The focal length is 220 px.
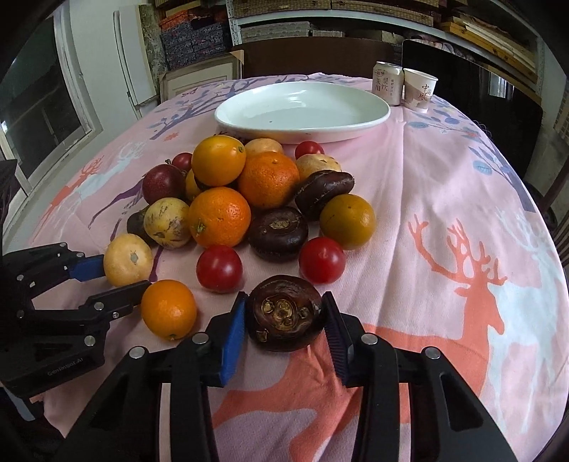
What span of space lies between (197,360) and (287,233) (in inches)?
3.79

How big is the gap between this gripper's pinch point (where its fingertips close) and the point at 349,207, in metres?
0.07

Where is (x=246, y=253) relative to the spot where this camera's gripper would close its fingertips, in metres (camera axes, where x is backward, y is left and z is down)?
(-0.027, 0.029, -0.028)

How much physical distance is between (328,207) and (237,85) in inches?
22.75

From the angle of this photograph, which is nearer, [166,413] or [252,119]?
[166,413]

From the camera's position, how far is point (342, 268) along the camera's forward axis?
12.7cm

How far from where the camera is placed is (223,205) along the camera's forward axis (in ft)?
0.45

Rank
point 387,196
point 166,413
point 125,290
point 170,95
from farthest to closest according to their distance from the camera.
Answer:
point 170,95, point 387,196, point 125,290, point 166,413

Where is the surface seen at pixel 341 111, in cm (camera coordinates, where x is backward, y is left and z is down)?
(-30.1, -9.0, -21.3)

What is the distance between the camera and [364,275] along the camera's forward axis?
13.8 cm

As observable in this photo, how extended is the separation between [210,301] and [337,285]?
0.272ft

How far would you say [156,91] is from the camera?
1.09 metres

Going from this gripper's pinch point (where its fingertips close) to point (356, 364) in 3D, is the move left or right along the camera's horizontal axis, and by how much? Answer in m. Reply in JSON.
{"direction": "right", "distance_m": 0.024}

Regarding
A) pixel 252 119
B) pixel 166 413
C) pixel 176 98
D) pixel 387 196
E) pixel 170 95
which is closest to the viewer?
pixel 166 413

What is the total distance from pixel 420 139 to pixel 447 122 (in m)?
0.15

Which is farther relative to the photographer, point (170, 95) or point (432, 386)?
point (170, 95)

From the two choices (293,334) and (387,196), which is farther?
(387,196)

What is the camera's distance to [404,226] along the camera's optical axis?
15.7 cm

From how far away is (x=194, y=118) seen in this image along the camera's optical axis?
1.175 ft

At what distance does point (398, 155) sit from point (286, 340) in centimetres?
23.4

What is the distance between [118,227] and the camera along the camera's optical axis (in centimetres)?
19.4

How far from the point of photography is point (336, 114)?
0.29m

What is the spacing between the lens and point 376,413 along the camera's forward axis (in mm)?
41

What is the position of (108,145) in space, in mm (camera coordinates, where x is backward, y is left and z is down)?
(-372, 441, -241)

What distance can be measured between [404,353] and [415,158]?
229 mm

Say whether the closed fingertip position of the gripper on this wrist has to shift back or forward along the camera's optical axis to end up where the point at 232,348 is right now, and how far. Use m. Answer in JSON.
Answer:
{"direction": "back", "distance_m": 0.052}

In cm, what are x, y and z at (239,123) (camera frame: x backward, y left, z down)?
(-28.4, 6.9, -17.6)
